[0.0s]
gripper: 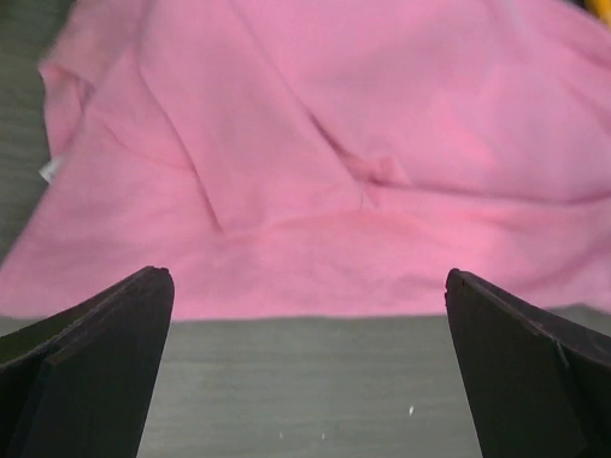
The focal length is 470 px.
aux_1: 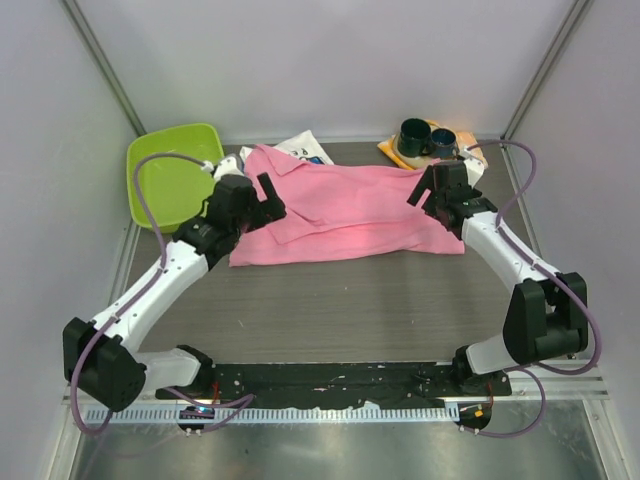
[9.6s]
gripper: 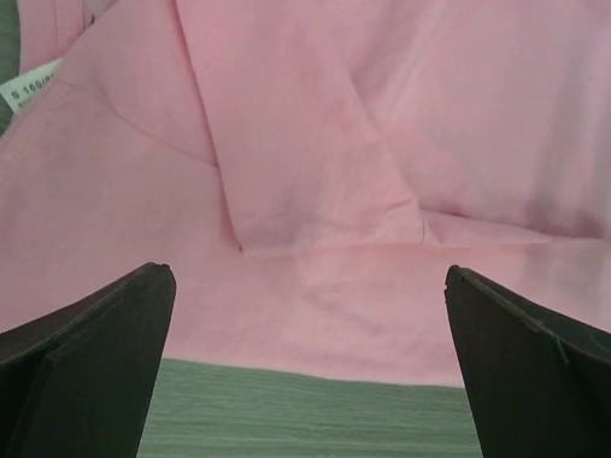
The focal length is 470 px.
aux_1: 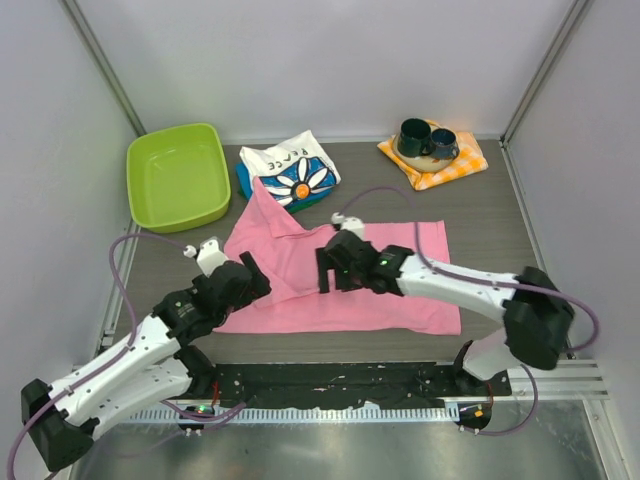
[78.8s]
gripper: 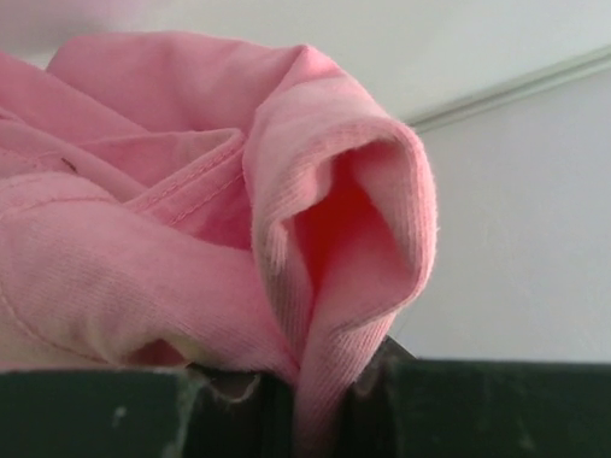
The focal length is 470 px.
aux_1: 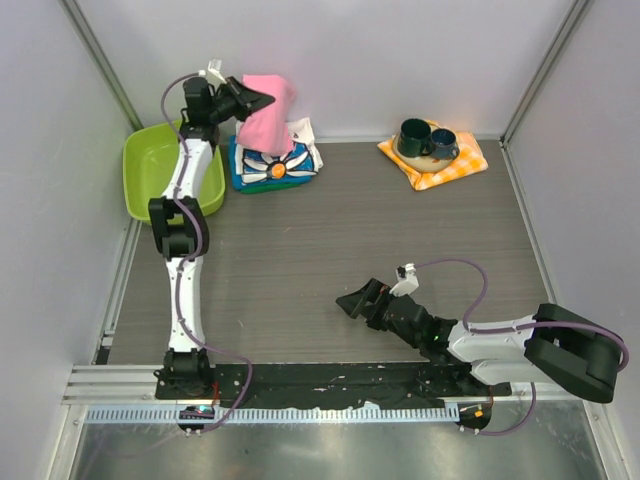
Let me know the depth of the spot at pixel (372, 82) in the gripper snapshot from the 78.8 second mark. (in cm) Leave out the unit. 47.8
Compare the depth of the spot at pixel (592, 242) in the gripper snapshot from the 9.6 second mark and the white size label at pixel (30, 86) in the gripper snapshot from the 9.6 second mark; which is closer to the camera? white size label at pixel (30, 86) in the gripper snapshot from the 9.6 second mark
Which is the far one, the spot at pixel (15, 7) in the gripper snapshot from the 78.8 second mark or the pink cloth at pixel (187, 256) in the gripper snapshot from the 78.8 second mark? spot at pixel (15, 7) in the gripper snapshot from the 78.8 second mark
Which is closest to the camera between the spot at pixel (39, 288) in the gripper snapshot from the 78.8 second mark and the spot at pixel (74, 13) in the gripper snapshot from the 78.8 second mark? spot at pixel (39, 288) in the gripper snapshot from the 78.8 second mark
